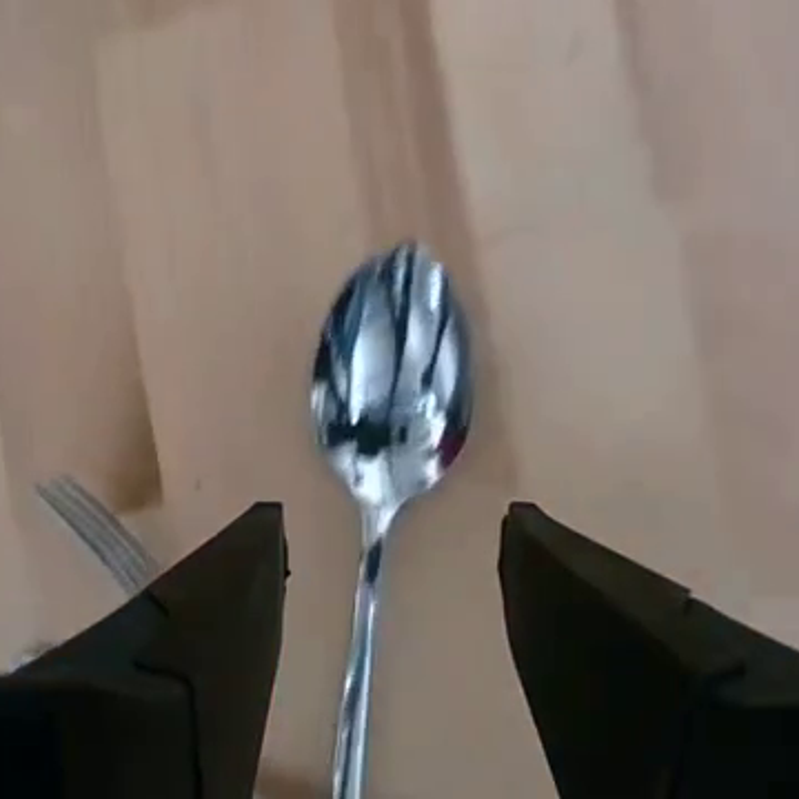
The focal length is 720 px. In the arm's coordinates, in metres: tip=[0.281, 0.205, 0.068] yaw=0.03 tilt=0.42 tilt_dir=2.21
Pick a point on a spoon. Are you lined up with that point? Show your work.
Spoon: pixel (391, 396)
Where the gripper would land: (441, 474)
Gap right in the picture ≈ -0.011 m
Gap up in the picture ≈ 0.018 m
Picture right, in the arm's axes = (cos(yaw), sin(yaw)) = (cos(0.03), sin(0.03)) = (1.000, 0.030)
Picture up, in the arm's axes = (-sin(yaw), cos(yaw)) = (-0.030, 1.000)
Move = gap right × picture right + gap up × picture up = -0.011 × (1.000, 0.030) + 0.018 × (-0.030, 1.000) = (-0.012, 0.018) m
Goal = tip + move = (0.281, 0.205) + (-0.012, 0.018) = (0.269, 0.223) m
Distance to move = √((-0.012)² + 0.018²) = 0.022 m
Lined up (within 0.02 m)? 0.022 ≥ 0.02, so no
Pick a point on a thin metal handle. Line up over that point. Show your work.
Thin metal handle: pixel (351, 742)
Where the gripper would land: (441, 474)
Gap right in the picture ≈ -0.023 m
Gap up in the picture ≈ -0.070 m
Picture right, in the arm's axes = (cos(yaw), sin(yaw)) = (cos(0.03), sin(0.03)) = (1.000, 0.030)
Picture up, in the arm's axes = (-sin(yaw), cos(yaw)) = (-0.030, 1.000)
Move = gap right × picture right + gap up × picture up = -0.023 × (1.000, 0.030) + (-0.070) × (-0.030, 1.000) = (-0.021, -0.071) m
Goal = tip + move = (0.281, 0.205) + (-0.021, -0.071) = (0.260, 0.134) m
Distance to move = √((-0.021)² + (-0.071)²) = 0.074 m
Lined up before moving (within 0.02 m)? 0.074 ≥ 0.02, so no
